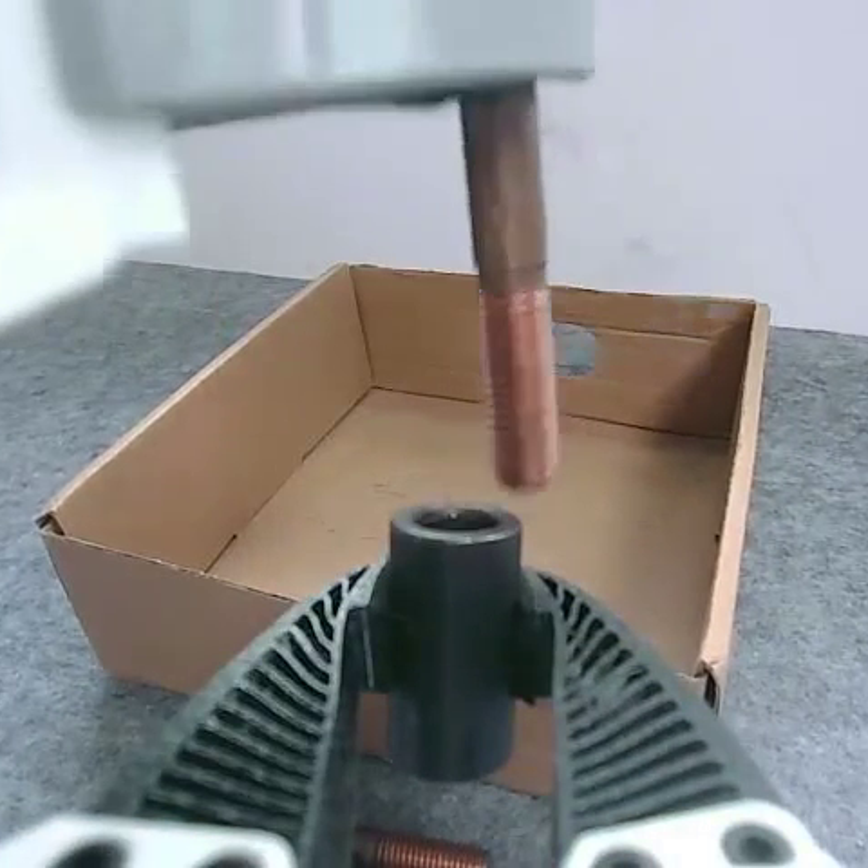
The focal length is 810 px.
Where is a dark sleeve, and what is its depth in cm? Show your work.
Pixel: (451, 633)
Opposite edges: (459, 507), (459, 780)
Size in pixels = 780 - 507 = 273 px
Physical size ≈ 3.9 cm
Distance from the camera = focal length · physical size / size in pixels = 810 · 3.9 / 273 = 11.6 cm
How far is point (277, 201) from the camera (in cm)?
48.6
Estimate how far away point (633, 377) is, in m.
0.351
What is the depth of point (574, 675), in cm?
10.0
